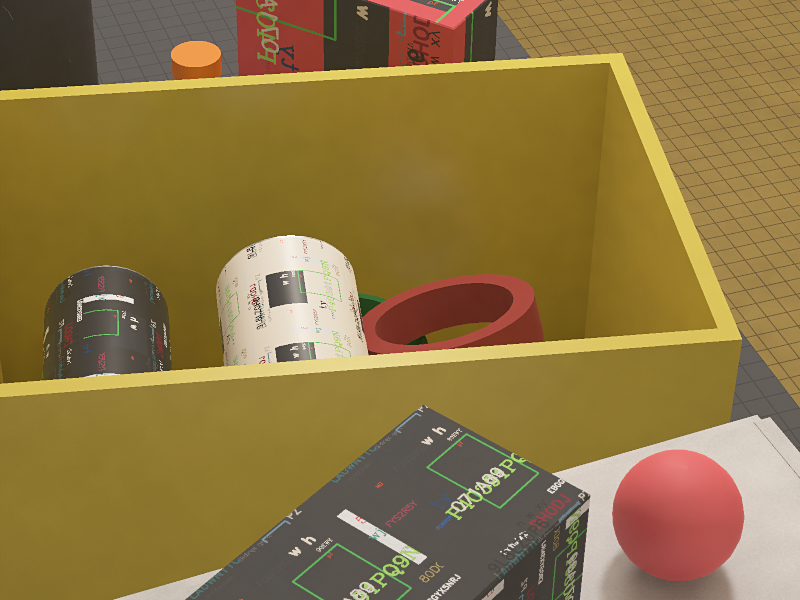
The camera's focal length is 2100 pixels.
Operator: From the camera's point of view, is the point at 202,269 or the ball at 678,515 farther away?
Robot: The farther one is the point at 202,269.
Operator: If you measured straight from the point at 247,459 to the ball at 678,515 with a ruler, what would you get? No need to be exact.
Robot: Estimated: 34 cm.
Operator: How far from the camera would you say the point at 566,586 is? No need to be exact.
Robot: Looks like 67 cm.
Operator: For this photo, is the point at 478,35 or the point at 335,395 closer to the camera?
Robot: The point at 335,395 is closer to the camera.
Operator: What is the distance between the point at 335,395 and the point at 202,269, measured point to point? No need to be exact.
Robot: 28 cm
